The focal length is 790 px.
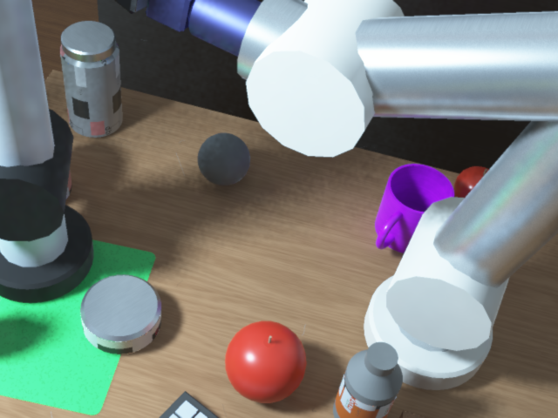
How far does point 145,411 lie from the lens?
806 mm

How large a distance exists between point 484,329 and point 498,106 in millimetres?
253

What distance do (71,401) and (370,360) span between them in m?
0.31

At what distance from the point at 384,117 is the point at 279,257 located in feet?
1.39

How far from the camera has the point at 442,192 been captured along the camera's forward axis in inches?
38.29

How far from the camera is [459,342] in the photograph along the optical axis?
30.98 inches

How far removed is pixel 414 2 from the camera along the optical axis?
1.11 metres

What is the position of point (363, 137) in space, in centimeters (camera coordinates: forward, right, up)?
(132.3, 14.1, 12.0)

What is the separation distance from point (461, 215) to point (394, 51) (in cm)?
18.7

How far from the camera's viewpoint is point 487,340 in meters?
0.86

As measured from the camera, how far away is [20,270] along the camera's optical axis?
857mm

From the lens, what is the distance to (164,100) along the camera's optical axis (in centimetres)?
110.6

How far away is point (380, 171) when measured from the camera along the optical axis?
3.491 ft

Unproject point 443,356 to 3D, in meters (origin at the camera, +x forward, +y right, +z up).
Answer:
(0.846, 0.176, -0.158)

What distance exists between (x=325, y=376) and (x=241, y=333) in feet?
0.38

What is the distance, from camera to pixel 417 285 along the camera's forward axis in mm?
755

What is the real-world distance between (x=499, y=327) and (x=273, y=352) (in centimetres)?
29.7

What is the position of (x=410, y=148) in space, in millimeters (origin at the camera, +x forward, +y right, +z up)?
(1316, 218, 101)
